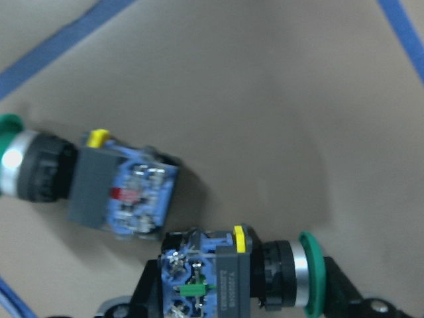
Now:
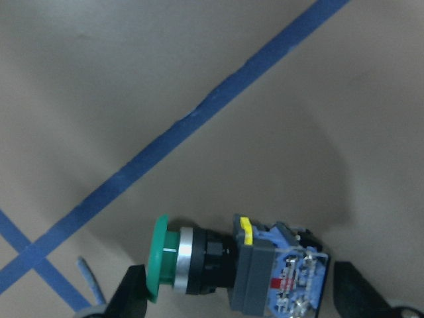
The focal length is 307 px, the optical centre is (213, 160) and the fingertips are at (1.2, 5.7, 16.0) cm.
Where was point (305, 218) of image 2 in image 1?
[184, 151]
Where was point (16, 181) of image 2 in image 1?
out of view
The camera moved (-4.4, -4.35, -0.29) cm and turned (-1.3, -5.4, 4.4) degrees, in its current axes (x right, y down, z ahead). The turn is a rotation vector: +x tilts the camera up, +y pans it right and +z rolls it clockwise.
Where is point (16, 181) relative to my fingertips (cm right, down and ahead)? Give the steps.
Match in image 1: out of view, so can't triangulate
Depth ≈ 15.7 cm
Right of the camera = (x − centre x) × depth / focal length = (16 − 213) × 15.7 / 307 = -10.1 cm
Down from the camera = (y − centre y) × depth / focal length = (181 − 160) × 15.7 / 307 = 1.1 cm
Offset = (right, down, depth) − fingertips = (-10.1, 1.1, 15.7) − (1.2, 5.7, 16.0) = (-11.3, -4.6, -0.3) cm
Between the fingers? no
